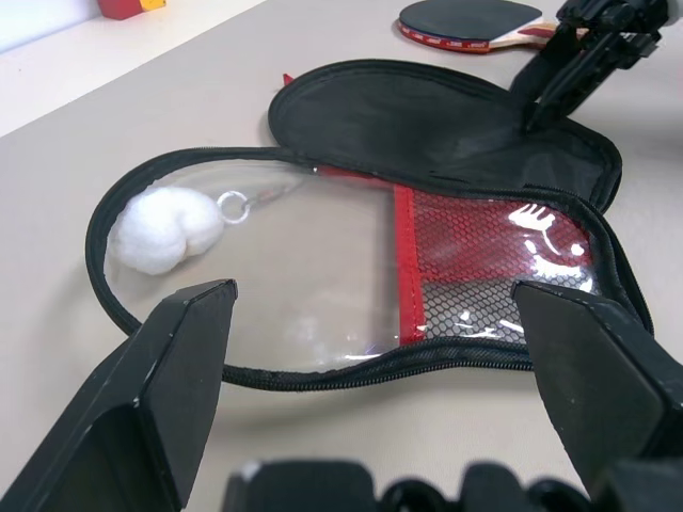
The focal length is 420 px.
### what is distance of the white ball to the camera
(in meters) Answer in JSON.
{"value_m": 0.197}

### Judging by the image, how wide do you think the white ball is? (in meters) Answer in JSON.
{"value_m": 0.037}

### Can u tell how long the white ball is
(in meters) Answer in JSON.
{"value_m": 0.054}

